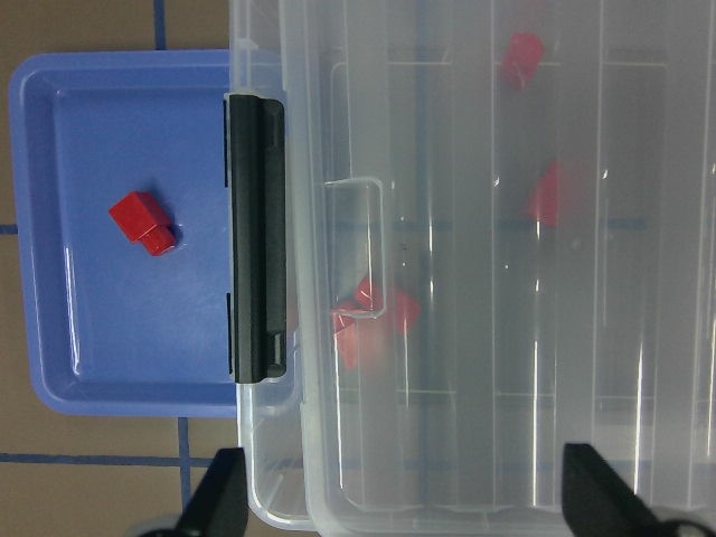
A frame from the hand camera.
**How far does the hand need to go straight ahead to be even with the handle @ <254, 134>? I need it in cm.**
16.1 centimetres

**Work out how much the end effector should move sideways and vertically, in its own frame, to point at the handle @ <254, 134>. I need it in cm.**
7.7 centimetres left and 12.0 centimetres up

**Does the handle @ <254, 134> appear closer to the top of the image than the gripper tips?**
yes

